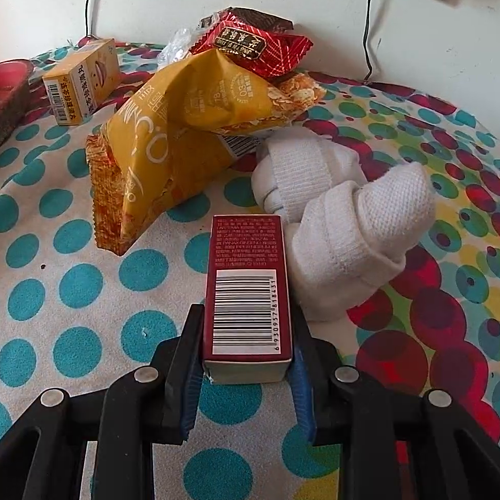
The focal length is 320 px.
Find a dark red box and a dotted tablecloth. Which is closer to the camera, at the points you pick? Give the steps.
Dark red box: pixel (249, 292), depth ≈ 10.6 cm
Dotted tablecloth: pixel (41, 297), depth ≈ 13.2 cm
Compare the depths: 10.6 < 13.2
Closer: dark red box
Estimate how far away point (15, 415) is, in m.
0.09
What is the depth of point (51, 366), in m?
0.11
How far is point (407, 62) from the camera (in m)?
0.25
